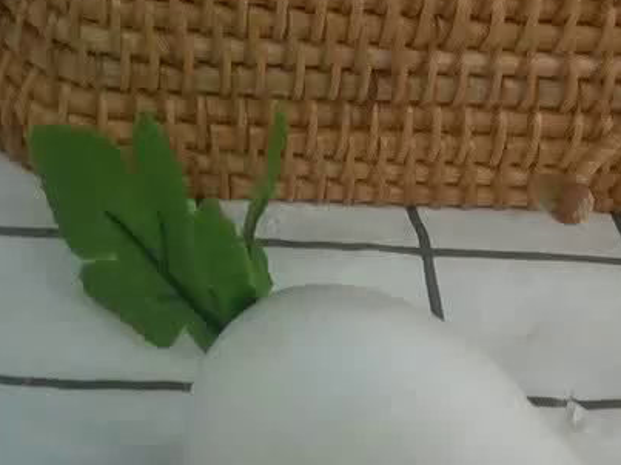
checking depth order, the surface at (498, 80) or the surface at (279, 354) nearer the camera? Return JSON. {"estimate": "surface at (279, 354)"}
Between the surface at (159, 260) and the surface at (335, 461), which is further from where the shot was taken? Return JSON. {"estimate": "surface at (159, 260)"}
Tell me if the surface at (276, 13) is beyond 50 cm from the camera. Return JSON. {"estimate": false}
